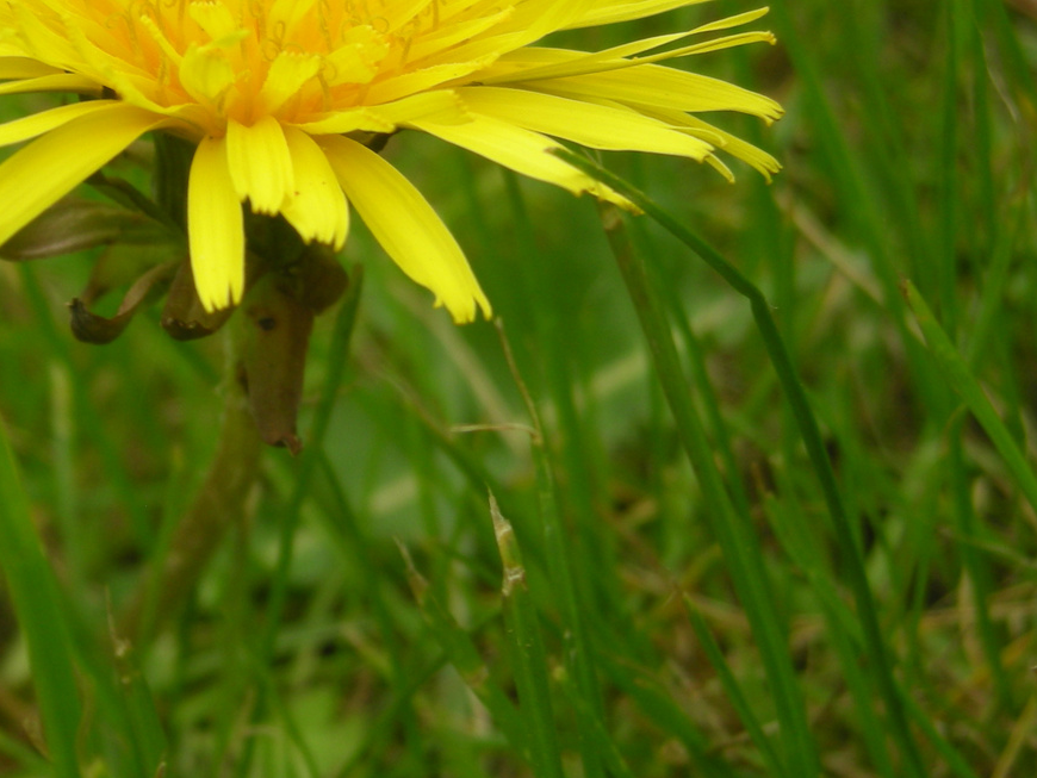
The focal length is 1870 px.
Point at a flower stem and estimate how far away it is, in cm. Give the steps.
Pixel: (203, 510)
Opposite edges: (144, 641), (234, 331)
Size in pixels = sqrt((234 - 144)^2 + (641 - 331)^2) = 323 px
Real size ≈ 1.3 cm
Distance from the camera = focal length * real size / size in pixels = 1870 * 1.3 / 323 = 7.5 cm
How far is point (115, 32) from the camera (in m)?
0.067
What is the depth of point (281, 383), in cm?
6.6
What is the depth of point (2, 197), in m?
0.061
